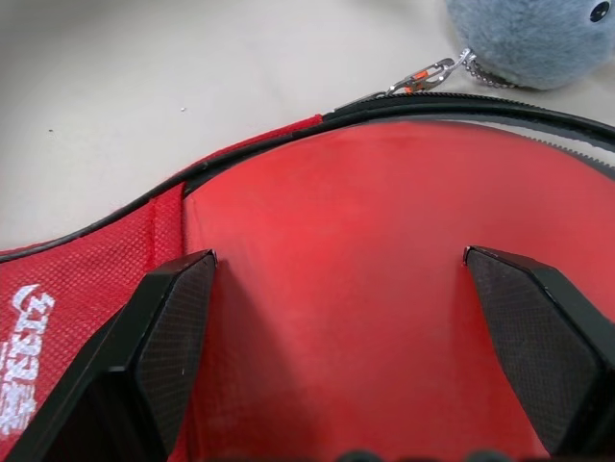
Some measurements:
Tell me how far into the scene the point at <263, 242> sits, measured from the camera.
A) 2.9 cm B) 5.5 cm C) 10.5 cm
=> C)
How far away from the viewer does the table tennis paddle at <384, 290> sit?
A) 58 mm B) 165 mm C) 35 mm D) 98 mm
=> D)
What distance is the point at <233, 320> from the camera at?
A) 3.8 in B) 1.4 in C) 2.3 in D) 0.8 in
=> A)
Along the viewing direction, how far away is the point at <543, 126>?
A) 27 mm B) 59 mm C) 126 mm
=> C)
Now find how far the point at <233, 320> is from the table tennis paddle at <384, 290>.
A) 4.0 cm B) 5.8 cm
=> A)
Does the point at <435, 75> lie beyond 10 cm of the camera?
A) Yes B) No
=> A)
